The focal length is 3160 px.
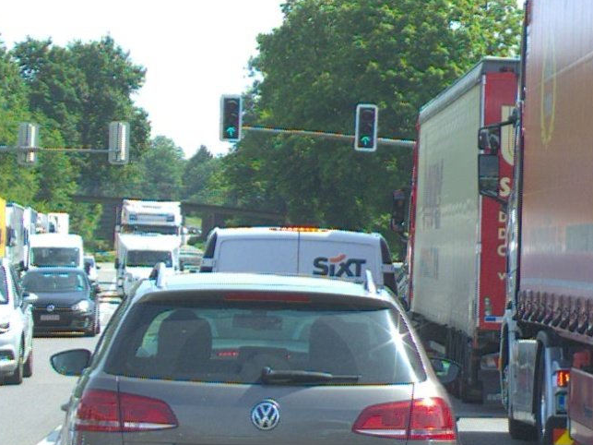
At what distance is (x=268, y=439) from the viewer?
12.7 metres

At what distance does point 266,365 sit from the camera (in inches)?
502

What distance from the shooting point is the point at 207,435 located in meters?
12.7

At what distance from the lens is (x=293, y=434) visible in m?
12.7
